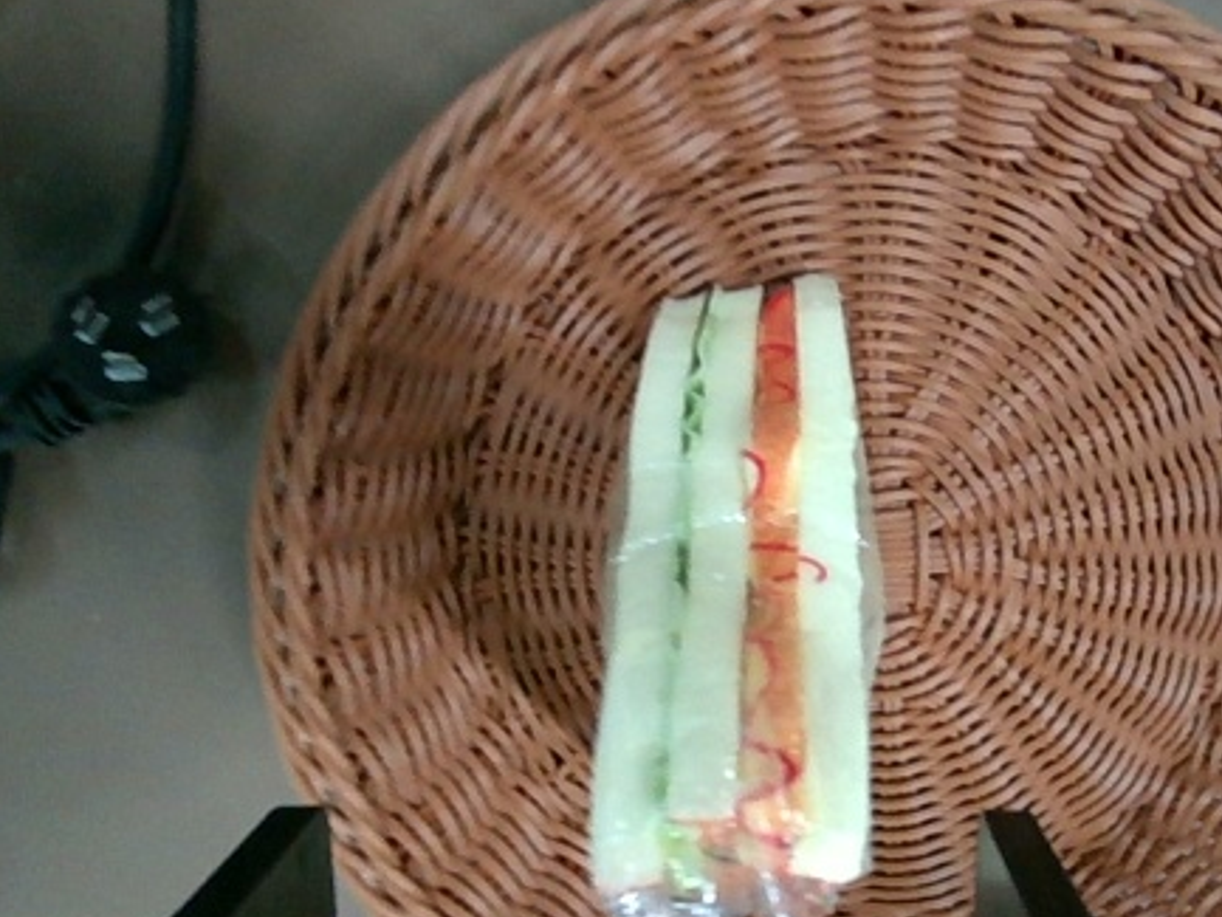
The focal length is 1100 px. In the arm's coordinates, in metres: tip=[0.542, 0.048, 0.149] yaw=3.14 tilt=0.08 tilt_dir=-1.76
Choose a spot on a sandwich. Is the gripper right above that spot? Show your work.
Sandwich: pixel (737, 602)
Spot straight below the gripper: (672, 752)
Offset right in the image ≈ 0.012 m
Offset up in the image ≈ 0.022 m
Image right, in the arm's axes = (cos(yaw), sin(yaw)) = (cos(3.14), sin(3.14)) = (-1.000, 0.002)
Image up, in the arm's axes = (-sin(yaw), cos(yaw)) = (-0.002, -1.000)
Move = offset right × image right + offset up × image up = 0.012 × (-1.000, 0.002) + 0.022 × (-0.002, -1.000) = (-0.012, -0.022) m
New position = tip + move = (0.542, 0.048) + (-0.012, -0.022) = (0.530, 0.026) m
Distance to move = √((-0.012)² + (-0.022)²) = 0.025 m
Lined up (within 0.02 m)? 0.025 ≥ 0.02, so no
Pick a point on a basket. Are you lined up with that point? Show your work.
Basket: pixel (1189, 492)
Spot straight below the gripper: (672, 752)
Offset right in the image ≈ 0.135 m
Offset up in the image ≈ 0.033 m
Image right, in the arm's axes = (cos(yaw), sin(yaw)) = (cos(3.14), sin(3.14)) = (-1.000, 0.002)
Image up, in the arm's axes = (-sin(yaw), cos(yaw)) = (-0.002, -1.000)
Move = offset right × image right + offset up × image up = 0.135 × (-1.000, 0.002) + 0.033 × (-0.002, -1.000) = (-0.135, -0.033) m
New position = tip + move = (0.542, 0.048) + (-0.135, -0.033) = (0.407, 0.015) m
Distance to move = √((-0.135)² + (-0.033)²) = 0.139 m
Lined up (within 0.02 m)? 0.139 ≥ 0.02, so no
